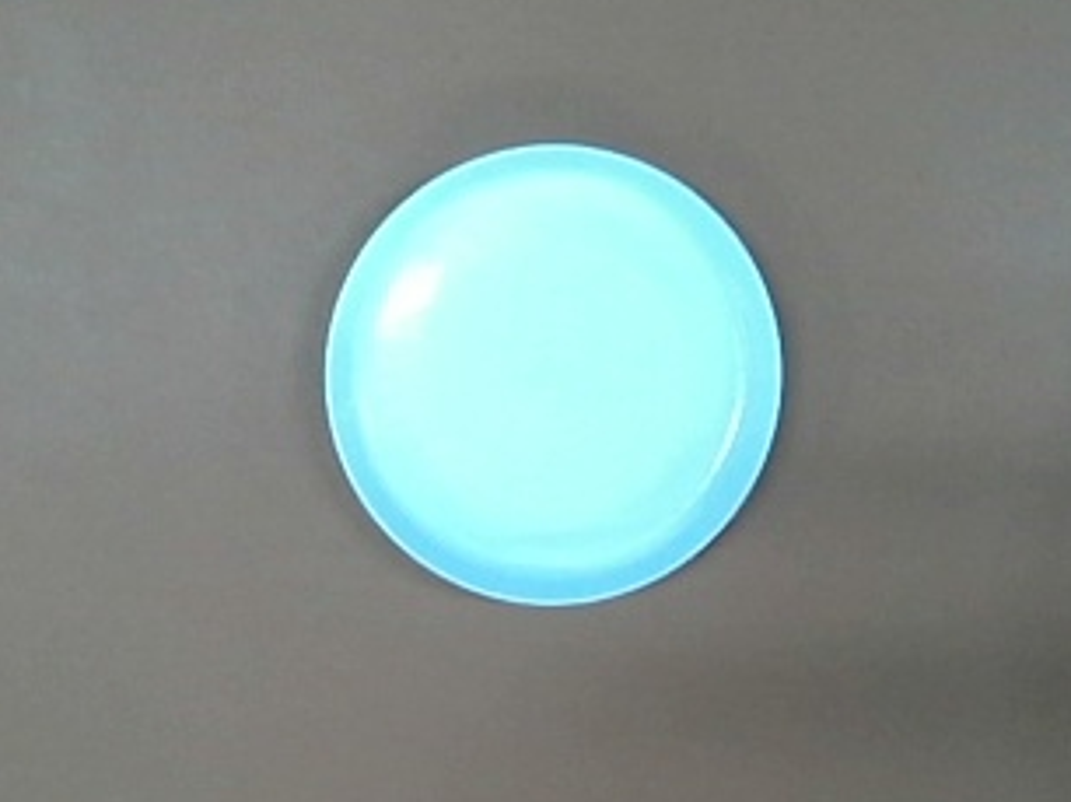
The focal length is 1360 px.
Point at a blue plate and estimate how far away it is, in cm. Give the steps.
Pixel: (551, 334)
Endpoints: (392, 535), (716, 211)
Size in pixels = √((716 − 392)² + (535 − 211)²) = 458 px
Actual size ≈ 18.6 cm
Depth = focal length × actual size / size in pixels = 1360 × 18.6 / 458 = 55.2 cm
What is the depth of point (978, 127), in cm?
54.8
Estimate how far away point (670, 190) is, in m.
0.54
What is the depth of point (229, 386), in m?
0.57
